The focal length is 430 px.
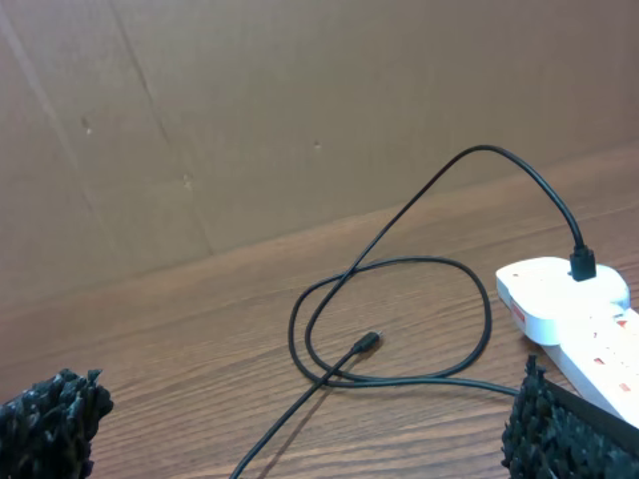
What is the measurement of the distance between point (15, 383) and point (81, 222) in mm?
238

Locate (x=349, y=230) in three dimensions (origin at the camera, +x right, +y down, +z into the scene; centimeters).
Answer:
(4.1, -1.2, 59.6)

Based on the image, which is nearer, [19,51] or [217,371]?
[217,371]

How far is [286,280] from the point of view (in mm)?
522

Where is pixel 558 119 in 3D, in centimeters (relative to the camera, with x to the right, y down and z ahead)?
(32.5, -16.4, 59.2)

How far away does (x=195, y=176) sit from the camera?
0.60 metres

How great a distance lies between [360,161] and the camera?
0.60 meters

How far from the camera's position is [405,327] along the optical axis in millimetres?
390

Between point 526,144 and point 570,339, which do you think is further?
point 526,144

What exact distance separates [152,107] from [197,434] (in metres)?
0.42

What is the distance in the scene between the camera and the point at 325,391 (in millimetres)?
347

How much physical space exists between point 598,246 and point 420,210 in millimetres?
222

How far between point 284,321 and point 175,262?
28.4cm

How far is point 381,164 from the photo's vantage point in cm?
60.8

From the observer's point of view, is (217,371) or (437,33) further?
(437,33)

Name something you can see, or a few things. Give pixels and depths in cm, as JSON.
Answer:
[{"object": "cardboard wall", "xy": [285, 120], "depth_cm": 57.8}, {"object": "strip", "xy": [605, 346], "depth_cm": 27.8}]

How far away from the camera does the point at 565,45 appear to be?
21.78 inches

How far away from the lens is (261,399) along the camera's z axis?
0.36 m
